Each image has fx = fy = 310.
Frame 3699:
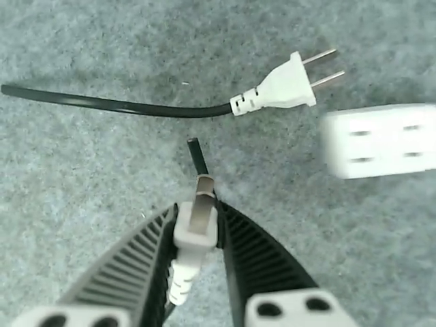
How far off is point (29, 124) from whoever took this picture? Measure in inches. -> 6.9
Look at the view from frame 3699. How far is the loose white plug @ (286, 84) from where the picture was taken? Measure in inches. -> 5.7
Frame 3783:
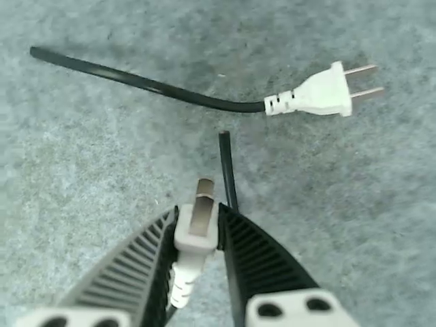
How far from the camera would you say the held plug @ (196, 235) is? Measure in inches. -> 4.3
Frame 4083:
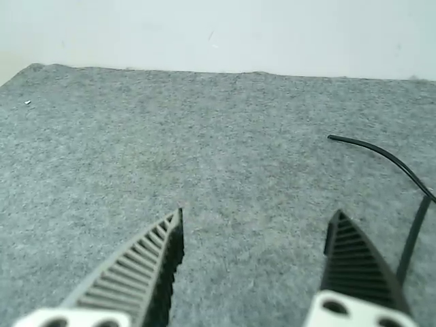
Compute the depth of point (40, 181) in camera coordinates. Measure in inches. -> 11.6
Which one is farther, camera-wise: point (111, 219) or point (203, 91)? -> point (203, 91)
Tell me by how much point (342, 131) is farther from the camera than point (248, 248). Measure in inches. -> 3.1
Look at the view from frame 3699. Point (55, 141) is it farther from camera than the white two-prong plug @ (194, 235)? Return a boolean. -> true
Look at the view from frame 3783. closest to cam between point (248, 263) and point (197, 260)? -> point (248, 263)
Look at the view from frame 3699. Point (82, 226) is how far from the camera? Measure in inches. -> 7.3
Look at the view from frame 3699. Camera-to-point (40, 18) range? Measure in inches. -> 6.3
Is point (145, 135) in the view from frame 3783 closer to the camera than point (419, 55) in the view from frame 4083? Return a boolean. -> true
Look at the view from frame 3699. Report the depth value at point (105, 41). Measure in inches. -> 6.3
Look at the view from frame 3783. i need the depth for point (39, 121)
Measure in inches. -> 6.7
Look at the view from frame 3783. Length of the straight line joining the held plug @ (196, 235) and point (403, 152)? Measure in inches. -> 4.6
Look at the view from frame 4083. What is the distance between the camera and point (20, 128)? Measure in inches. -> 14.1
